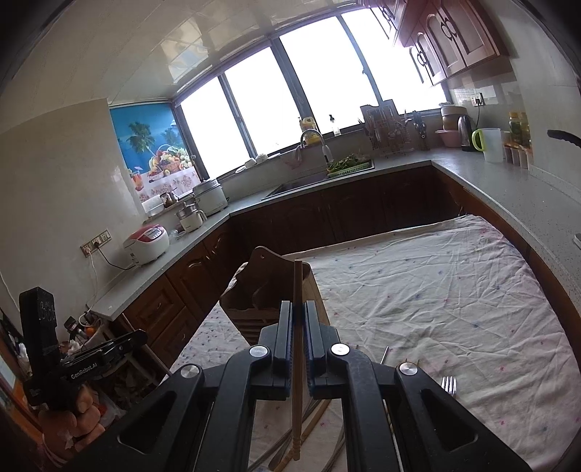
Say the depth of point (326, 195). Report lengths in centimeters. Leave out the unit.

132.7

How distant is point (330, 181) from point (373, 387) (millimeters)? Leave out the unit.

1314

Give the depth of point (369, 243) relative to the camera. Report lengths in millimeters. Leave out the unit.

587

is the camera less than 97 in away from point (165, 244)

Yes.

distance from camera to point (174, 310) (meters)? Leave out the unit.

1.066

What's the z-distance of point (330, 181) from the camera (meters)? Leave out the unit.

1.279

